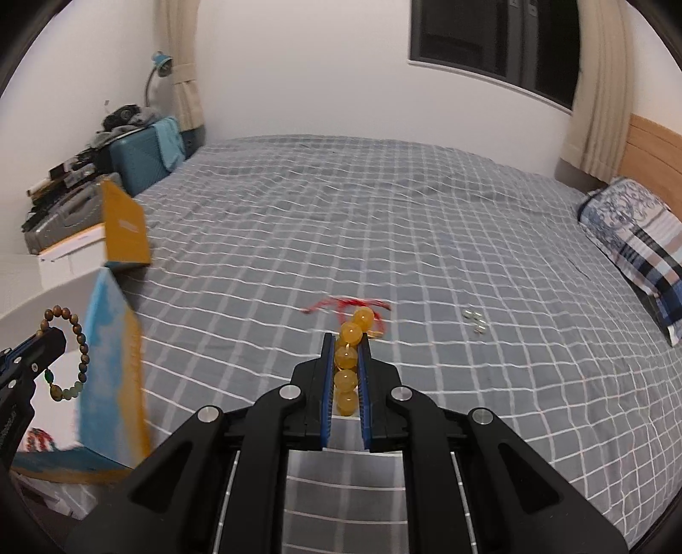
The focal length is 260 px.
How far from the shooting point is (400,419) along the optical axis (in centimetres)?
6.9

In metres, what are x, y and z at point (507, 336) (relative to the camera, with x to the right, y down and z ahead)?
(0.230, 0.086, 0.325)

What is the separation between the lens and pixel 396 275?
0.433 m

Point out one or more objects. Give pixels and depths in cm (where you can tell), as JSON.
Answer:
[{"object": "grey checked bed", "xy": [384, 213], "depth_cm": 63.0}, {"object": "yellow amber bead bracelet", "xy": [348, 362]}, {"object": "pillow", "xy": [635, 239]}]

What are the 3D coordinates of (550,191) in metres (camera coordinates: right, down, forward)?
(0.821, -0.348, 0.791)

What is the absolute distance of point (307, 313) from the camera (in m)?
0.351

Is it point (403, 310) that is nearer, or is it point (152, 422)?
point (152, 422)

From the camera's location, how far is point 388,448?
0.064m

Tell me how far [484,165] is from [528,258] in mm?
548

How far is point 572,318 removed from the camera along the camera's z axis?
0.346 metres

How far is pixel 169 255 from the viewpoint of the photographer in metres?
0.446

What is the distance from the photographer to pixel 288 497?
173 millimetres

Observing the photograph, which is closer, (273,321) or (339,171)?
(273,321)

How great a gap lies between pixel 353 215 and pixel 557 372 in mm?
530

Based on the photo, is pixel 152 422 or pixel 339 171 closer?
pixel 152 422

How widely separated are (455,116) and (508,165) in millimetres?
324

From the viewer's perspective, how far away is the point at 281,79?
0.863 m

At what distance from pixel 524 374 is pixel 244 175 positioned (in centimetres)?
93.7
